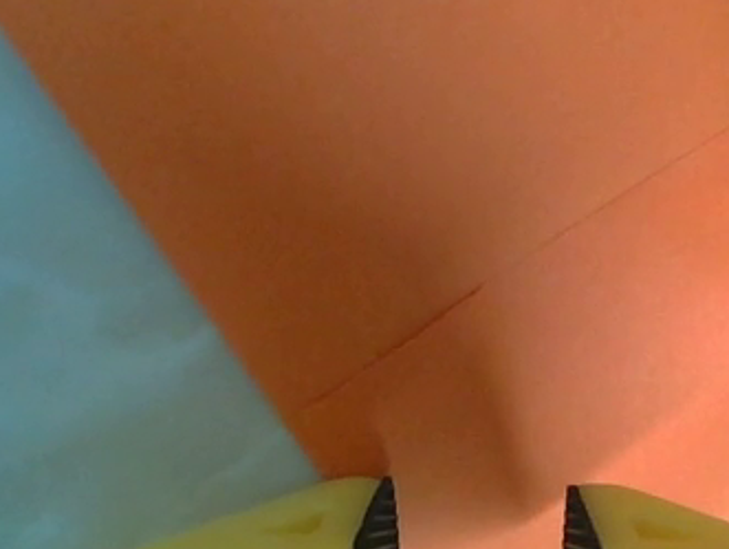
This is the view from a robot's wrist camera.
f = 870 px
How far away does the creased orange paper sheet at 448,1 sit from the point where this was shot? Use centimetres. Close to 7.8 cm.
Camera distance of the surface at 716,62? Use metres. Roughly 0.088 m from the viewpoint.
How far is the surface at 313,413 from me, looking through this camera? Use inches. It's about 3.6 in away.
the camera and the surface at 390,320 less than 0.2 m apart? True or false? true
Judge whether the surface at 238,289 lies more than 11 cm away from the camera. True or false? false
